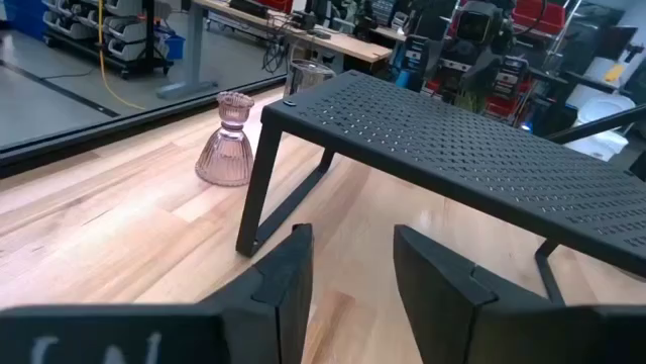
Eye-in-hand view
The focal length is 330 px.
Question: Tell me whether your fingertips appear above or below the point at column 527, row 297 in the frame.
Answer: above

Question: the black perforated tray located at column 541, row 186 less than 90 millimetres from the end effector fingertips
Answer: no

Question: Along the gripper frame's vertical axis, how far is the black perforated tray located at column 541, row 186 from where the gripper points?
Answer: 23 millimetres down

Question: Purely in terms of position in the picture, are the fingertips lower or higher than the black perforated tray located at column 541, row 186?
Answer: lower

